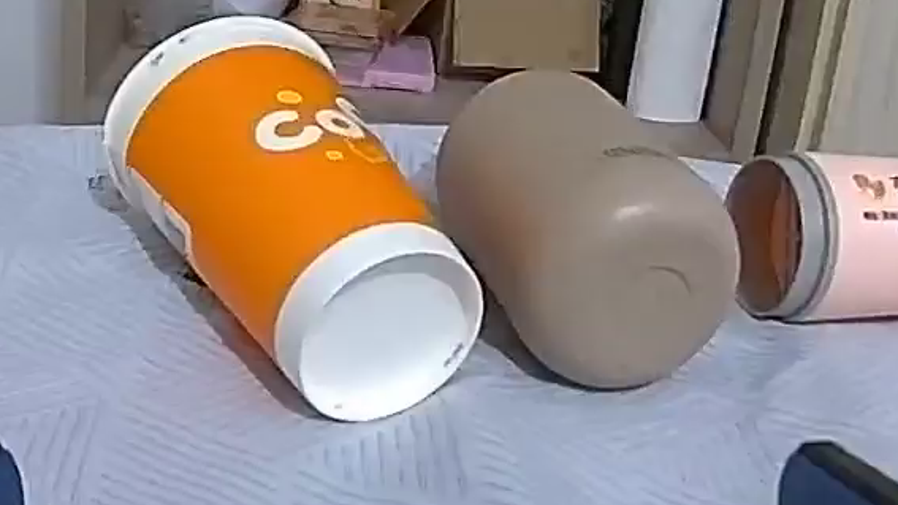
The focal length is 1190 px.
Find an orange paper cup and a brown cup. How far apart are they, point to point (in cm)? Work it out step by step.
Orange paper cup: pixel (236, 138), depth ≈ 35.9 cm
Brown cup: pixel (597, 238), depth ≈ 33.5 cm
Offset across the image ≈ 11.0 cm
Depth offset = 35.9 - 33.5 = 2.4 cm
Distance = sqrt(offset across the image^2 + depth offset^2) = sqrt(11.0^2 + 2.4^2) = 11.3 cm
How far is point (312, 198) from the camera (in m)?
0.333
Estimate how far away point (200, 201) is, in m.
0.357
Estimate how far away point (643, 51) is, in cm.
86.0
